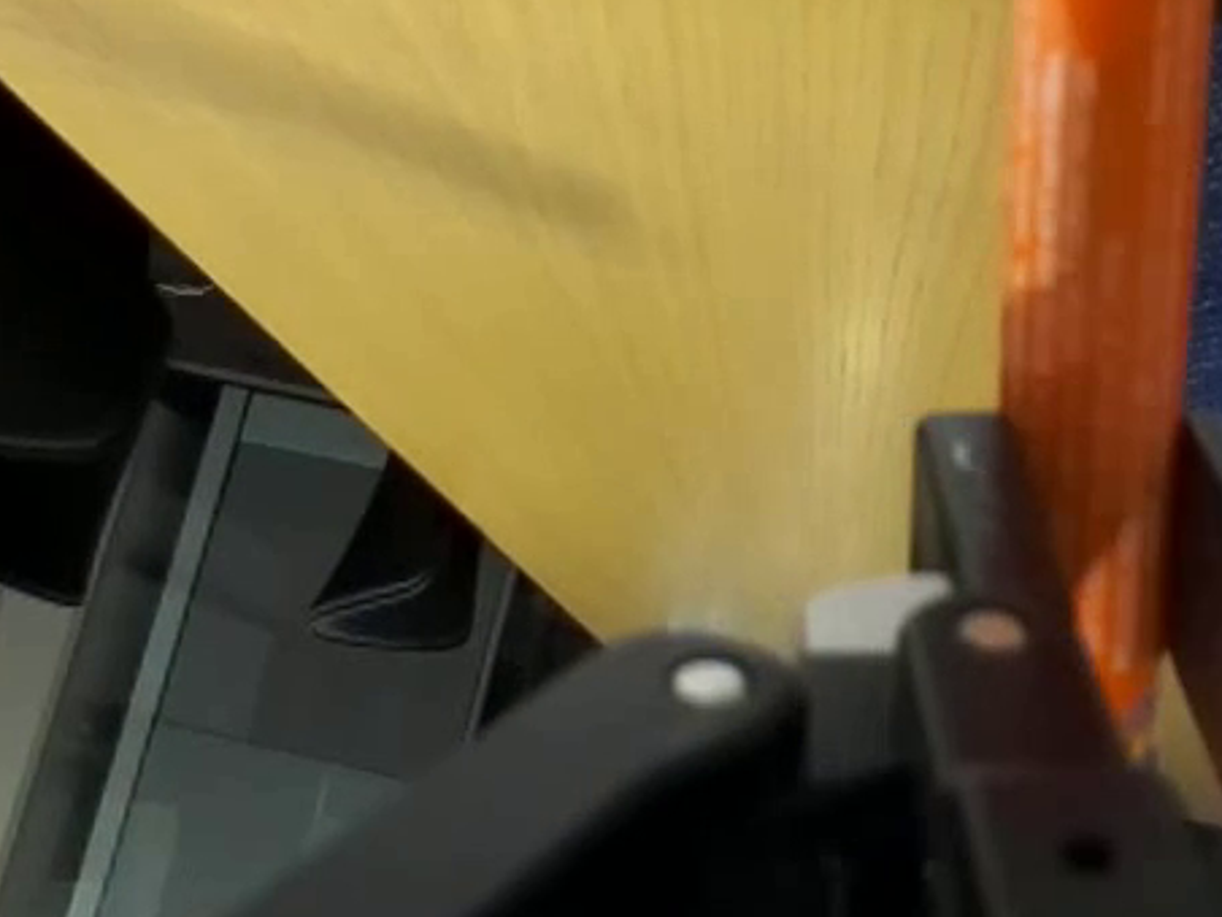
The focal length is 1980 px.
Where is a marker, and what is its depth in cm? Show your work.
Location: (1120, 74)
Edge pixels: (1005, 222), (1196, 234)
Size in the image = sqrt((1196 - 1005)**2 + (234 - 222)**2) = 191 px
Real size ~ 1.5 cm
Depth = focal length * real size / size in the image = 1980 * 1.5 / 191 = 15.5 cm
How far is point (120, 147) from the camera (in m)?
0.68
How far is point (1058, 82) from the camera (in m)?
0.15
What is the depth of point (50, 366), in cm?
104.6
